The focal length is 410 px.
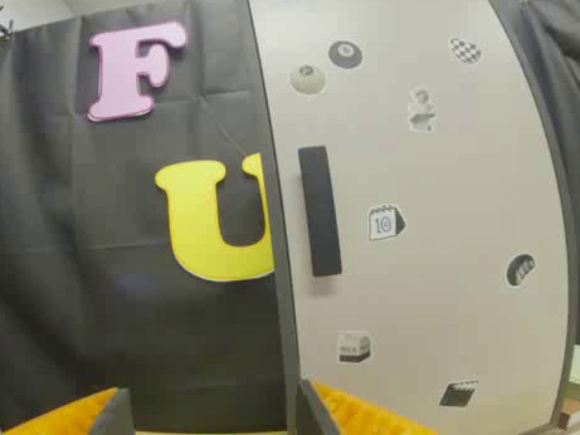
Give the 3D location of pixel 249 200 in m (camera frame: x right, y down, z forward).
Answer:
(-0.096, -0.046, 0.961)

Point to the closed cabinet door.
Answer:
(418, 198)

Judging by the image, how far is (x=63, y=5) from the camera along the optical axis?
83.51 inches

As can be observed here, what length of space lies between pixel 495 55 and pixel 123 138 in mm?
884

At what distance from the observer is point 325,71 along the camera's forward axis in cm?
50.9

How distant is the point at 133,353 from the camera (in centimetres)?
88.7

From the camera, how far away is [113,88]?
991 mm

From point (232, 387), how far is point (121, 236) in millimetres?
506

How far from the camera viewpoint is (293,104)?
50.2cm

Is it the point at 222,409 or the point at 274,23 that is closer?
the point at 274,23

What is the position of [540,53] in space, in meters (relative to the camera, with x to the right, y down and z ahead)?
(0.985, -0.653, 1.186)

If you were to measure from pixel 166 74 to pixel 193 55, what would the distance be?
107mm

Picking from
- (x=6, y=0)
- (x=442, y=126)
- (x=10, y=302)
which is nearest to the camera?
(x=442, y=126)

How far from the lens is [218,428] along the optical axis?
0.898 metres

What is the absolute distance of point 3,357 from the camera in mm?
812

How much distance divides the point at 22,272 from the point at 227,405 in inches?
25.56

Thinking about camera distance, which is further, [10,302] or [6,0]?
[6,0]

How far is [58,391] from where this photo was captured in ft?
2.808
